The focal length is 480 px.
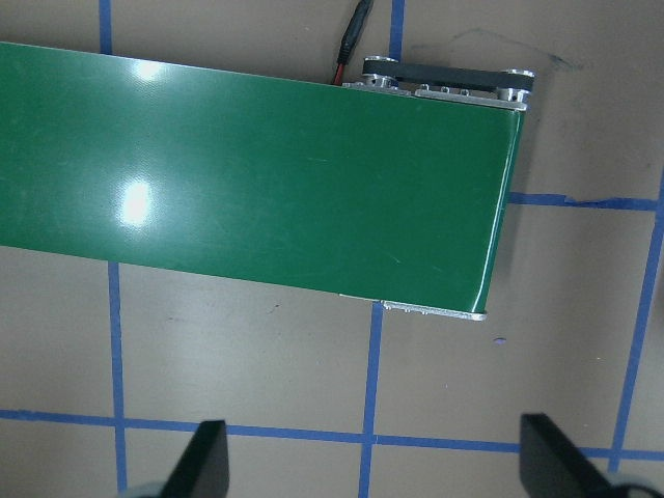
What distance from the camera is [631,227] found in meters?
0.418

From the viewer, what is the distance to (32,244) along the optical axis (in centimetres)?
36.8

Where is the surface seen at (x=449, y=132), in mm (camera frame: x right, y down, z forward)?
(79, -81, 341)

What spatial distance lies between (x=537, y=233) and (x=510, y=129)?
0.122m

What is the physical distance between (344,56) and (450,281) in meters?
0.200

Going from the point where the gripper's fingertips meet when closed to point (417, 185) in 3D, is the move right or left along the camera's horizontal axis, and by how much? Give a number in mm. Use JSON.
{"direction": "right", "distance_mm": 47}

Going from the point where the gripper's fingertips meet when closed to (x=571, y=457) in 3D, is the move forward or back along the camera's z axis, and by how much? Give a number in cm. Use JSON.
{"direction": "back", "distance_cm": 4.2}

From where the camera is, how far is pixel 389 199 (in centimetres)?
35.3

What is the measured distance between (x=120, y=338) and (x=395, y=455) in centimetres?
29.0

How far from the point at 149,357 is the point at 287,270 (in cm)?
19.3

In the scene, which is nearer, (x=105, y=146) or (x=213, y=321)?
(x=105, y=146)

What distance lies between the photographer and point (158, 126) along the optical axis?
0.350 metres

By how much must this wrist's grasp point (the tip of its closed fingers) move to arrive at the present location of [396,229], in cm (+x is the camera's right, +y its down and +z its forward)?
(3.3, -7.2, 19.7)

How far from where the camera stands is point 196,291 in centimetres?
44.5

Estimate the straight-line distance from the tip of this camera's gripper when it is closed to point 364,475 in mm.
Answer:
360

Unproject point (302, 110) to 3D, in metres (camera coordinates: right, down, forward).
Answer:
(-0.026, -0.097, 0.343)

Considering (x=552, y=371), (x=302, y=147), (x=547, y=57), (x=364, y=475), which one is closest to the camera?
(x=302, y=147)

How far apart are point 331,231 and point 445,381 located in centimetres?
19.9

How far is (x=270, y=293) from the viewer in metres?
0.443

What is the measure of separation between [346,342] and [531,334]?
17.1 centimetres

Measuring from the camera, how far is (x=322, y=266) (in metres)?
0.363

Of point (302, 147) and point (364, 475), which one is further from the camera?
point (364, 475)

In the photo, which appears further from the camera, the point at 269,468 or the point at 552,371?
the point at 269,468

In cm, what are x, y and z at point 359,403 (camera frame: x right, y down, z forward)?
(2.0, 15.1, 46.1)

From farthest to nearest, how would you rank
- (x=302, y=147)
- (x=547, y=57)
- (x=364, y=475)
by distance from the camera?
(x=364, y=475)
(x=547, y=57)
(x=302, y=147)

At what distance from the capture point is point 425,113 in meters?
0.338

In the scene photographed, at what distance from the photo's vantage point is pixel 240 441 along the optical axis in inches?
18.69
